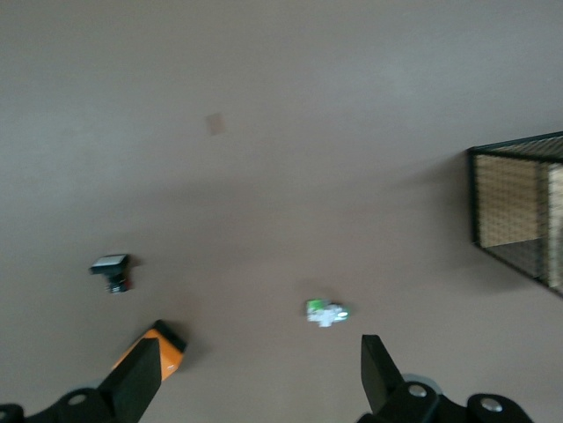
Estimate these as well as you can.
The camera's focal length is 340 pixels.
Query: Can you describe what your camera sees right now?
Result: I see a plain grey surface with a few small items spread over it: a small dark item with a pale top, a crumpled-looking white and green item, and an orange and black object partly behind one of the black gripper fingers. A black wire-mesh container stands at the right edge, and two black gripper parts reach in from the bottom.
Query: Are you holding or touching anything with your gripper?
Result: I don't appear to be holding anything, though one finger overlaps an orange and black object in view, and I can't tell whether they touch.
Query: What distance is the orange block at (169,356) from the camera at? I need it in millimeters. Return JSON.
Result: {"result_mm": 539}
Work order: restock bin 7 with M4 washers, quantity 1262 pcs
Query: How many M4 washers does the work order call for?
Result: 1262 pcs
